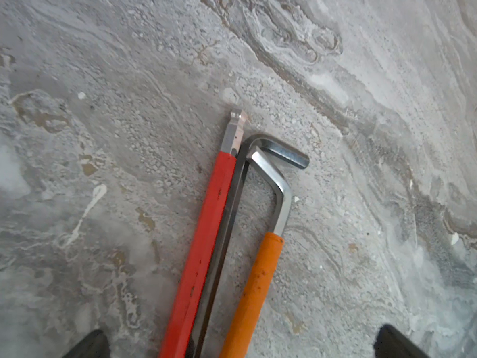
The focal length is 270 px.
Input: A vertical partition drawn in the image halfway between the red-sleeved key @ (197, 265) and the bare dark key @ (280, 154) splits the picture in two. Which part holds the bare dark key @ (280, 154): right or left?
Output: right
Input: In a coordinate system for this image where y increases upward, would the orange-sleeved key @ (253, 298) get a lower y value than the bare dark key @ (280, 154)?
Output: yes
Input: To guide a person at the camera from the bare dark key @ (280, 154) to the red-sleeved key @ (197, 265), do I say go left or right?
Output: left
